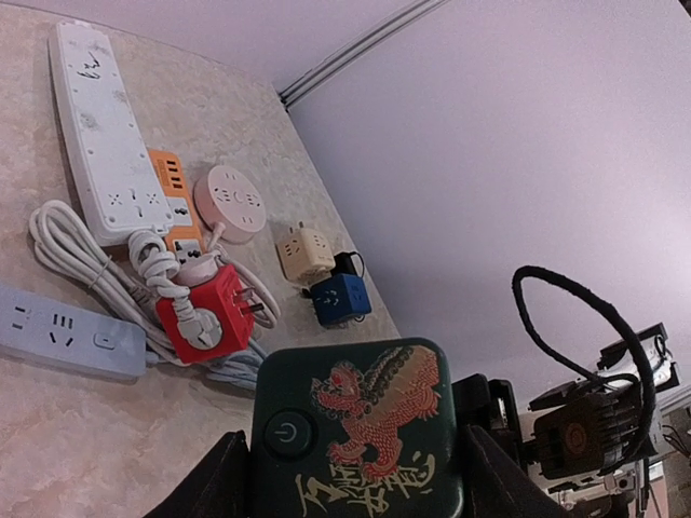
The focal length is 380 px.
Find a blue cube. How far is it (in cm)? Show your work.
Location: (339, 297)
Edges: (314, 306), (365, 290)
Size in the image = √((365 − 314)² + (306 − 290)²) = 53 px
Real size ≈ 7.7 cm
Distance = focal length × real size / size in the image = 380 × 7.7 / 53 = 55.2 cm
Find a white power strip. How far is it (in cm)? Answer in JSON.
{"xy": [116, 180], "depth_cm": 28.6}
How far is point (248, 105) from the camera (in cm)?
65.9
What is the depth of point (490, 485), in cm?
6.7
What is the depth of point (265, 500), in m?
0.063
